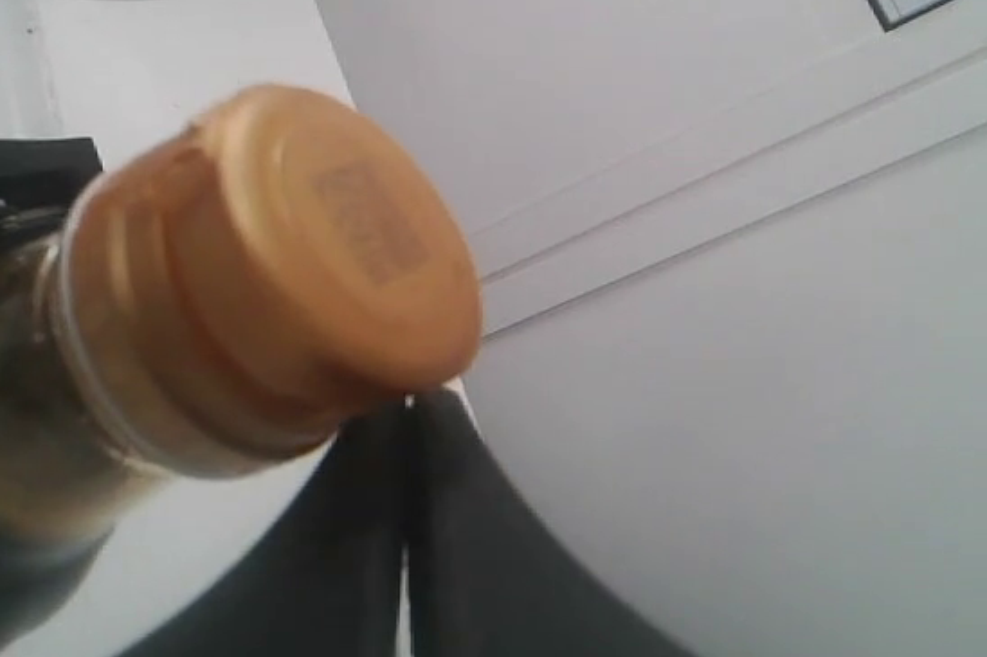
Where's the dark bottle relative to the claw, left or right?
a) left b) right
a) left

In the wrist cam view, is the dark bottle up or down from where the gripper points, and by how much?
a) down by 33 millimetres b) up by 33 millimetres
b) up by 33 millimetres

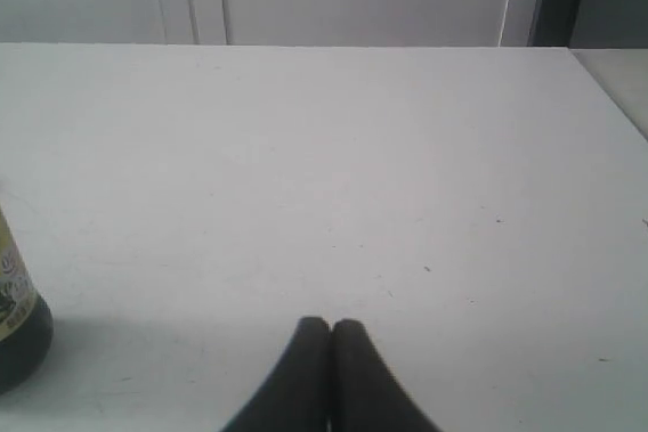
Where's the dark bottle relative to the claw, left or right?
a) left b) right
a) left

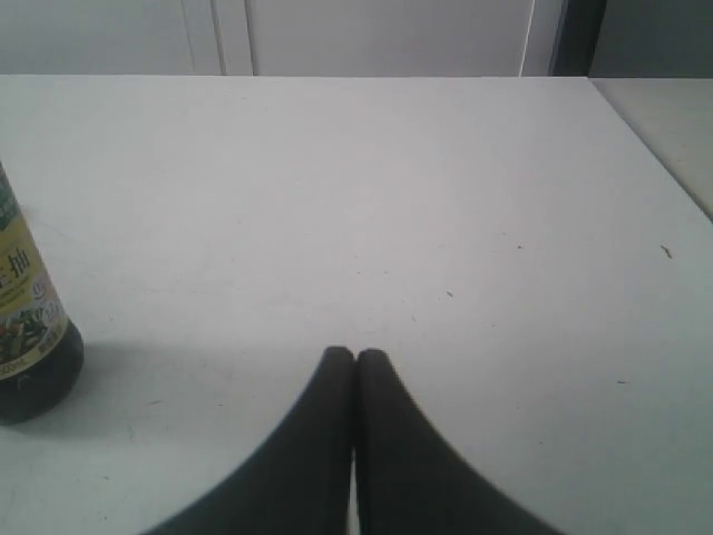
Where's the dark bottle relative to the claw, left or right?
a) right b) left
b) left

